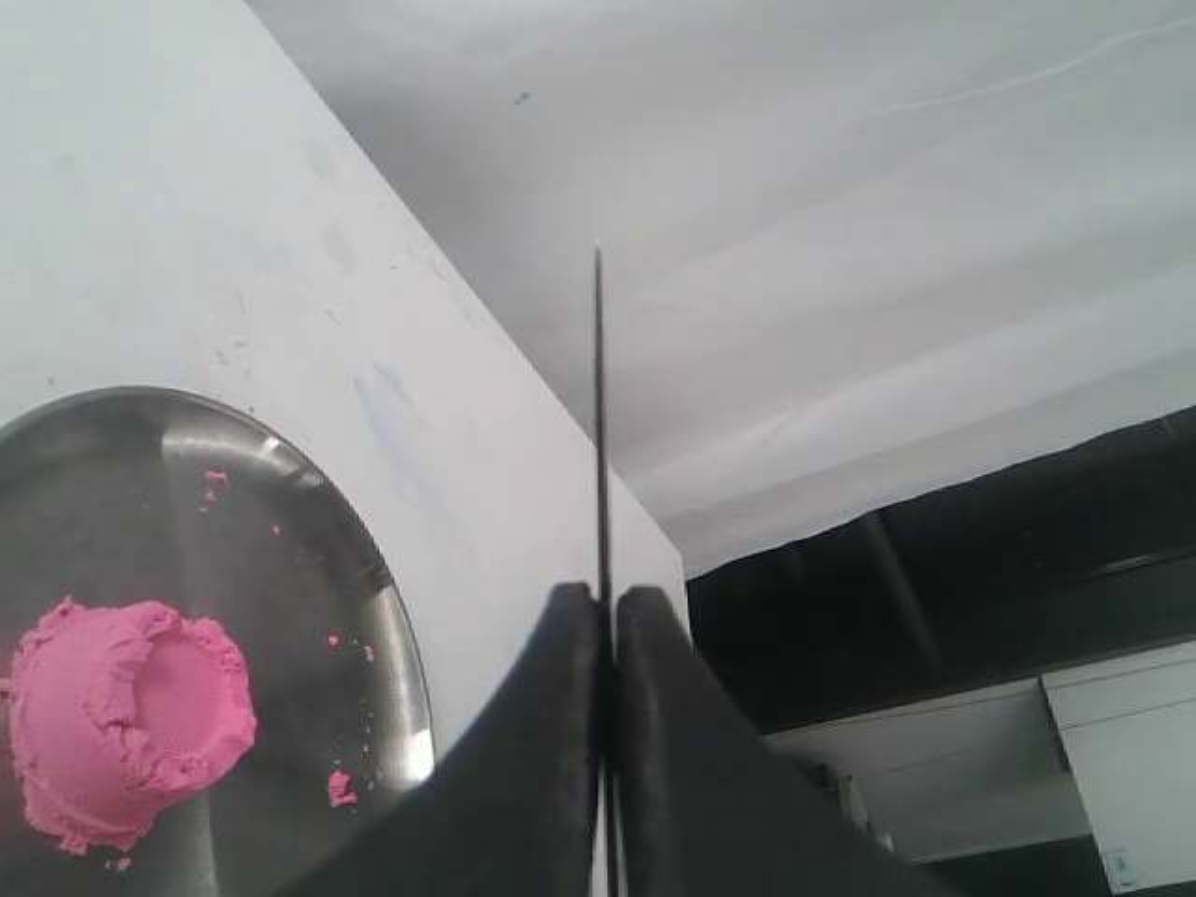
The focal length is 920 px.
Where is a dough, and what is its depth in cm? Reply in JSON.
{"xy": [131, 720], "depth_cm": 27.4}
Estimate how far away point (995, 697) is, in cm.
209.9
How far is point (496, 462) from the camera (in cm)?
66.3
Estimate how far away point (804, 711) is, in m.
2.283
